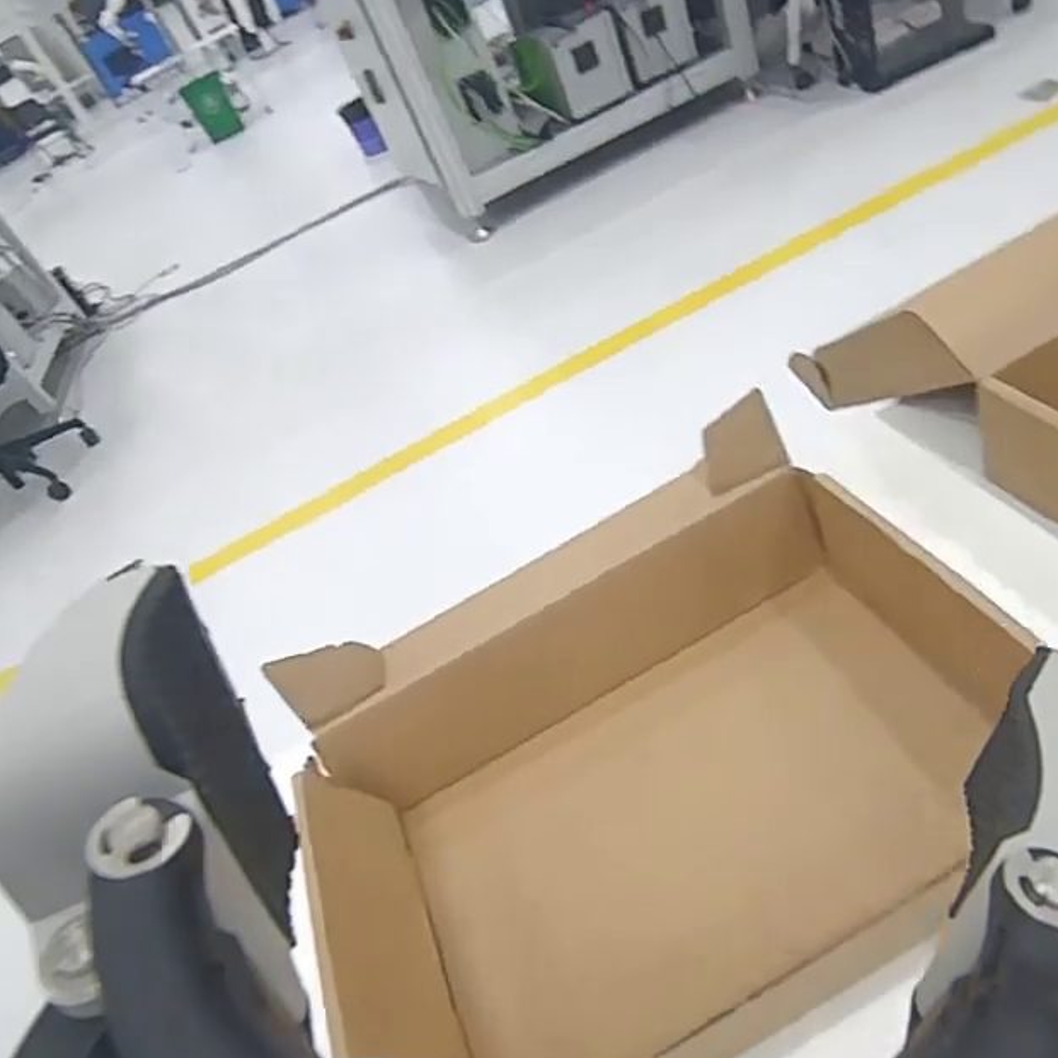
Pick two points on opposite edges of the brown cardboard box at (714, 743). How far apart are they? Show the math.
Physical size: about 32.3 cm
Opposite edges: (321, 964), (976, 596)
Apparent size = sqrt((976 - 321)^2 + (964 - 596)^2) = 751 px
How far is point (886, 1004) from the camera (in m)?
0.316
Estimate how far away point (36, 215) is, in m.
5.348
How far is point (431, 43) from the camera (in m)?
2.621
